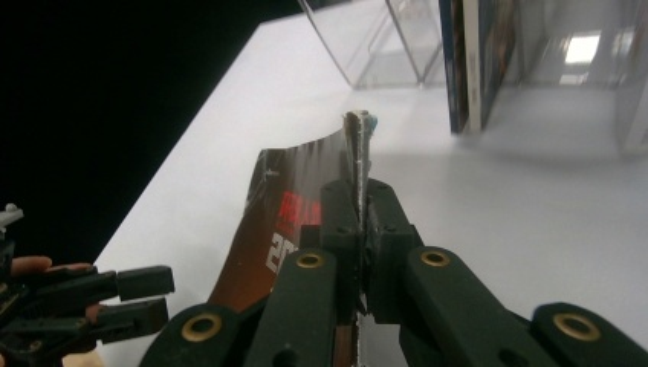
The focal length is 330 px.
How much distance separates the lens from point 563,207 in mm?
182

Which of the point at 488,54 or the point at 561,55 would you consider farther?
the point at 561,55

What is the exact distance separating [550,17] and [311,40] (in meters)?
0.277

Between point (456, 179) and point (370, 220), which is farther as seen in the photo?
point (456, 179)

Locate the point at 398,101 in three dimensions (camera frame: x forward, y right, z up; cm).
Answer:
(29.4, 6.6, 7.3)

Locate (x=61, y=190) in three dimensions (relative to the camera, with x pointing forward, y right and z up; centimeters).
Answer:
(102.6, -81.6, -1.9)

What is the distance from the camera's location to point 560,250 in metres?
0.173

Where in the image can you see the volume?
[306,190]

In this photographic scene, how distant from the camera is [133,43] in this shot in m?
1.124

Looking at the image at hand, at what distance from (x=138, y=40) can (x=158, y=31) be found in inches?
3.22

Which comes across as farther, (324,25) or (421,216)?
(324,25)

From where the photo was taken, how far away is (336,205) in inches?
3.65

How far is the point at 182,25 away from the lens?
123.8 cm

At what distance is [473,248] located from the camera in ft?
0.643

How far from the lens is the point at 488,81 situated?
0.208 metres

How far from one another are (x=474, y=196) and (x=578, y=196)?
0.175 ft

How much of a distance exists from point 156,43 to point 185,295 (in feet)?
3.815

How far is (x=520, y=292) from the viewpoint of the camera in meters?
0.172
